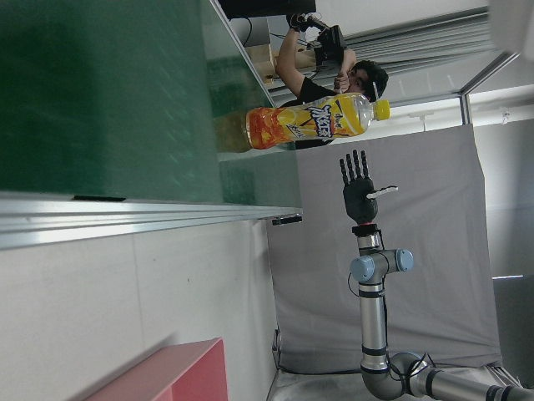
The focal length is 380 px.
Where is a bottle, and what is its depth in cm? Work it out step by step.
Pixel: (345, 114)
Endpoints: (315, 101), (320, 138)
Apparent size = sqrt((320 - 315)**2 + (138 - 101)**2) = 37 px
True size ~ 5.8 cm
Depth = focal length * true size / apparent size = 380 * 5.8 / 37 = 59.6 cm
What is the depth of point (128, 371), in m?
0.554
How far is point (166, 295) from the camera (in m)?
0.709
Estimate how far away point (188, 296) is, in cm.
80.7
